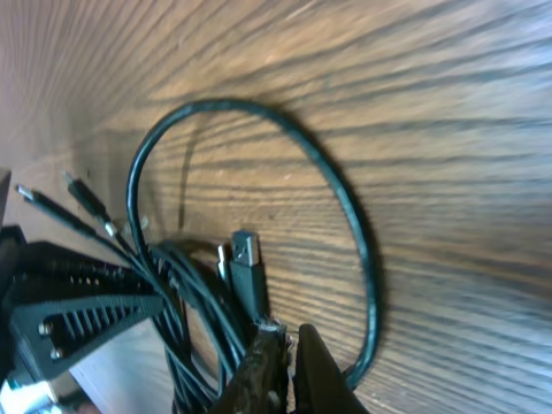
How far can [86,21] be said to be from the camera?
22.1cm

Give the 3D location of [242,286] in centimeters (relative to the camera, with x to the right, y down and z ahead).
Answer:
(-1.4, 3.5, 16.3)

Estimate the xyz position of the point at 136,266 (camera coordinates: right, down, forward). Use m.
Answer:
(-0.081, 0.035, 0.222)

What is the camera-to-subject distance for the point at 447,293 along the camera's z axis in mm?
98

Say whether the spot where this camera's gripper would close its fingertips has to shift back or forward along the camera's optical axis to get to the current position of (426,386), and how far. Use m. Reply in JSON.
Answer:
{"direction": "forward", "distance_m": 0.018}

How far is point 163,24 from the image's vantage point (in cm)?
16.3

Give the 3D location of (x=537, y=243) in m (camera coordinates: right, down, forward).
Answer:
(0.058, 0.008, 0.078)

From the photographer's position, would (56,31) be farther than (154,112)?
Yes

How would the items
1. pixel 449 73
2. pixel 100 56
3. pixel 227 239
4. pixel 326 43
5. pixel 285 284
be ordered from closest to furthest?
pixel 449 73 < pixel 326 43 < pixel 285 284 < pixel 227 239 < pixel 100 56

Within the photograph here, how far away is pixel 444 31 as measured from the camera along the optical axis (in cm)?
8.1

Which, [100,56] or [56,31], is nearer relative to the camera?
[100,56]

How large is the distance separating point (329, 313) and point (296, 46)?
92mm

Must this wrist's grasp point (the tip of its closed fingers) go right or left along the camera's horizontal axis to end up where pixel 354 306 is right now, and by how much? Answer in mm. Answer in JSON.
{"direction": "right", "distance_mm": 22}

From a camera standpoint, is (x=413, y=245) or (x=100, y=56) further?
(x=100, y=56)

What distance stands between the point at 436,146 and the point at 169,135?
0.443 feet

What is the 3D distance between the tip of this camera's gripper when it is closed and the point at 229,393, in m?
0.04

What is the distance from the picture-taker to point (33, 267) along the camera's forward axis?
21.9 cm

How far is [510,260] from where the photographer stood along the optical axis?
0.08m

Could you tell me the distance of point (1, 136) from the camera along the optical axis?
0.55 m

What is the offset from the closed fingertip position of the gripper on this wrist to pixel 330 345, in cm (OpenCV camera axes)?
(1.6, 1.8, 4.6)

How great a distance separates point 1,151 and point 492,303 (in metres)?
0.70

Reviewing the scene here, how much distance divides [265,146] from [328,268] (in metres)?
0.05

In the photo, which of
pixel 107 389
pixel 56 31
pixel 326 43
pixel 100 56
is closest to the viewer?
pixel 326 43

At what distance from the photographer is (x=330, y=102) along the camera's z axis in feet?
0.36

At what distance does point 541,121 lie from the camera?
0.07 metres

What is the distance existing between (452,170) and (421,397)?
7.4 cm

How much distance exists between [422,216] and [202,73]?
0.341ft
